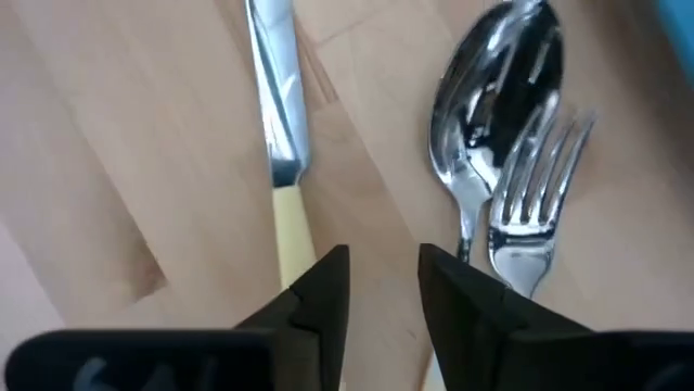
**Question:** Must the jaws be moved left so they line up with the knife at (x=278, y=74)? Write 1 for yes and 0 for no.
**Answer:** 1

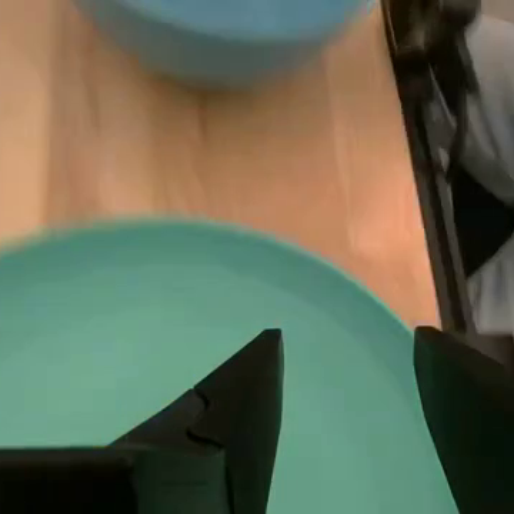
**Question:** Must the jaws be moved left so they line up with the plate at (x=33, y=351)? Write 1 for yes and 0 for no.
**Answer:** 1

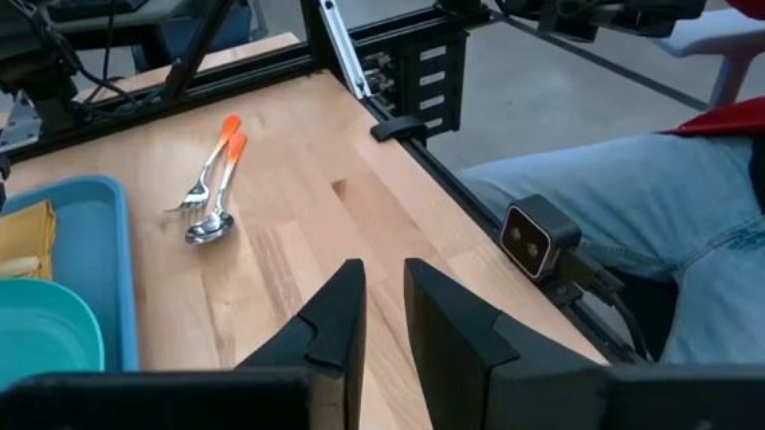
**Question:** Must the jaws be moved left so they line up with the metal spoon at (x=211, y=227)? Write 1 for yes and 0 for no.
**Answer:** 1

